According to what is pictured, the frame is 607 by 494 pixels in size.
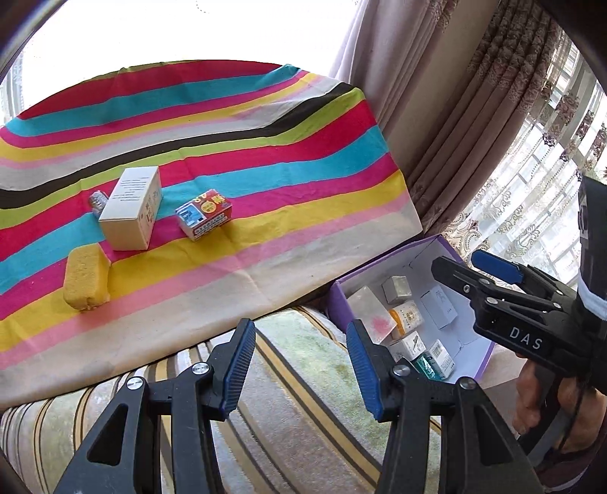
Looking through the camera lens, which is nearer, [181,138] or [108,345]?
[108,345]

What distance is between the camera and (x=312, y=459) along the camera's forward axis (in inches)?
3.70

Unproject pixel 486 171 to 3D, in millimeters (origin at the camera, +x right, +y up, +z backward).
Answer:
(753, 365, -661)

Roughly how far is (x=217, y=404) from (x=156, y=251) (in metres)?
0.22

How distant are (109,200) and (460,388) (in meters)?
0.32

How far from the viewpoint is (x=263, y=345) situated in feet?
0.57

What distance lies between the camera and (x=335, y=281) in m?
0.28

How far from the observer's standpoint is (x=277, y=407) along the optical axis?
0.12 m

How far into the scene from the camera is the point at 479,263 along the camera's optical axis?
17.7 centimetres

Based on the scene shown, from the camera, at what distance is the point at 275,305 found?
0.774 ft

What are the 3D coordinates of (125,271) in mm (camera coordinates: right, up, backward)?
(-189, -9, -204)

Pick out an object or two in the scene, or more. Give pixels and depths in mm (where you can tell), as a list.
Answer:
- rainbow-striped cloth (266,182): 348 mm
- yellow rectangular sponge (85,279)
- red-and-blue printed packet (204,219): 237 mm
- white cardboard carton (131,209): 190 mm

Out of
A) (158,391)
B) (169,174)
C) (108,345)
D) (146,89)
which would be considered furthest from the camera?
(146,89)

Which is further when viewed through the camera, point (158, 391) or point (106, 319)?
point (106, 319)

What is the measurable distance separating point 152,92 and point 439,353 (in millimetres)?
828

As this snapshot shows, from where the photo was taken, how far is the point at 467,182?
2.460 ft

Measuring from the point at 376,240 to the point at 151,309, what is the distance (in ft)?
1.02

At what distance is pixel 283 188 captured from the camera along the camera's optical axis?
352 millimetres
